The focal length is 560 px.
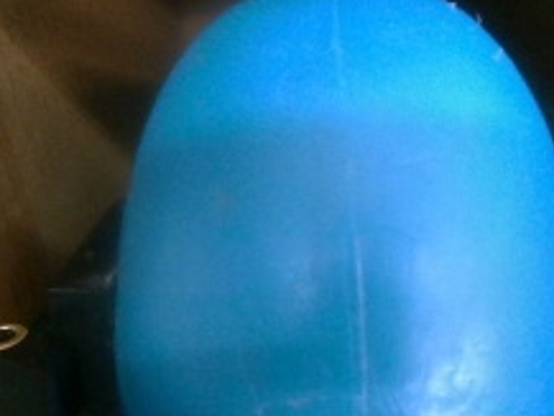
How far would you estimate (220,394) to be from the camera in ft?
0.202

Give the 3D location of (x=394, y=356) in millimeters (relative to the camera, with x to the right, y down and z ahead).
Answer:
(12, 16, 59)

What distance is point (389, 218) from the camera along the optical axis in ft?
0.204

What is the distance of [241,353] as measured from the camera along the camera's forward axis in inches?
2.42

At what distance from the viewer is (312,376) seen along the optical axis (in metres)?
0.059

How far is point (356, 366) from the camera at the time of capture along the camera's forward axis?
59 millimetres

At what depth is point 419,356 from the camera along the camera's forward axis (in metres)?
0.059

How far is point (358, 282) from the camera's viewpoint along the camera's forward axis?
60 millimetres

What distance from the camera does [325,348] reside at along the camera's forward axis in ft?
0.195

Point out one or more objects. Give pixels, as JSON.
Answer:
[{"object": "blue bottle", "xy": [353, 253]}]

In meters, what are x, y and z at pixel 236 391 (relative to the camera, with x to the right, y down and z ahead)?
(-0.005, 0.020, 0.061)

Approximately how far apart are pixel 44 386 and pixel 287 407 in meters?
0.028
